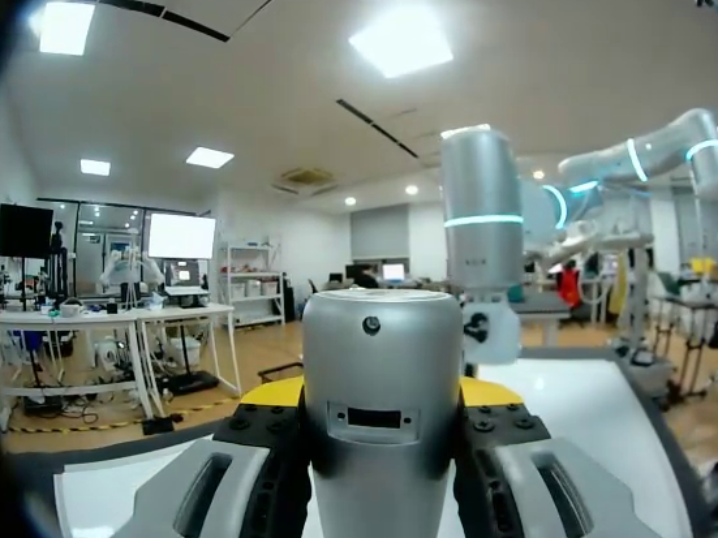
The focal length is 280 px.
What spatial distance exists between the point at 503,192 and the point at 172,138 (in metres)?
3.78

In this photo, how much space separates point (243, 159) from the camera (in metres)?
3.56

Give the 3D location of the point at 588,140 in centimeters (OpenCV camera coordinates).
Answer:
(288.7, -165.7, 232.3)

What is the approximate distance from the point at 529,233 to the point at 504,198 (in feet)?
0.33

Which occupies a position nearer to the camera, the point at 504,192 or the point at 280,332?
the point at 504,192

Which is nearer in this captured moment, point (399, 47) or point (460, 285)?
point (460, 285)

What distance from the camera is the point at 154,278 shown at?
94.97 inches

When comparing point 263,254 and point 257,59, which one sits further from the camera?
point 263,254

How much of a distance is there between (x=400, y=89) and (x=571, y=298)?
361.0 centimetres

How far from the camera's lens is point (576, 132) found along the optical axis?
2.26 meters

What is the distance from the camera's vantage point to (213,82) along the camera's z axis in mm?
1805

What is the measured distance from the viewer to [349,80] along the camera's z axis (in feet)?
6.58

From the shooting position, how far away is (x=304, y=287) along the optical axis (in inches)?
230.31

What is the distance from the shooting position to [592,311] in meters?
3.42

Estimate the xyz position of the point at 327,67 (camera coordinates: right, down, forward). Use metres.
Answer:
(-0.302, -1.647, 1.818)

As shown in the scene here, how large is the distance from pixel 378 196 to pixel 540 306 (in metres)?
4.34

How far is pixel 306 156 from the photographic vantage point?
3.66m
